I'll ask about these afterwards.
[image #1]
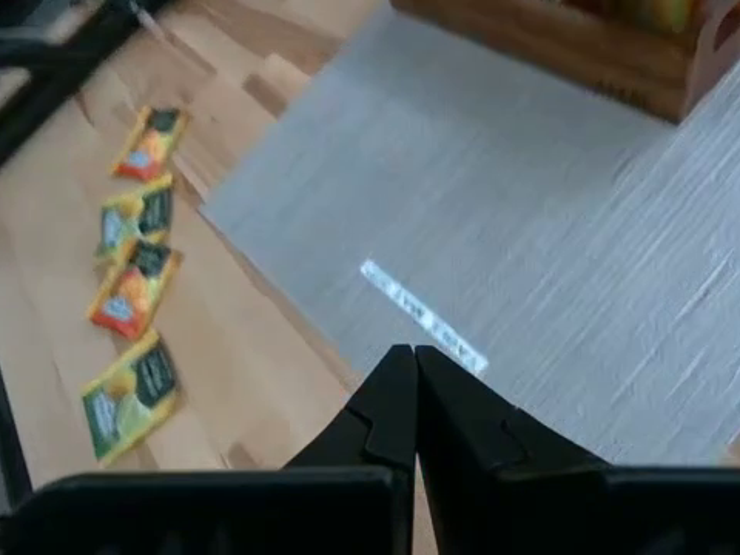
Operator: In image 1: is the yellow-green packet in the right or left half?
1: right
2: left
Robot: 2: left
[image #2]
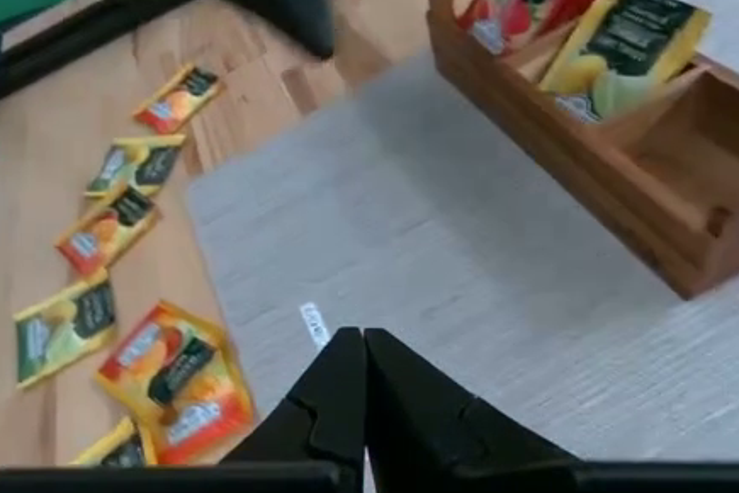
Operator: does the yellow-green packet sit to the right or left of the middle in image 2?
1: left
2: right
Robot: 1: left
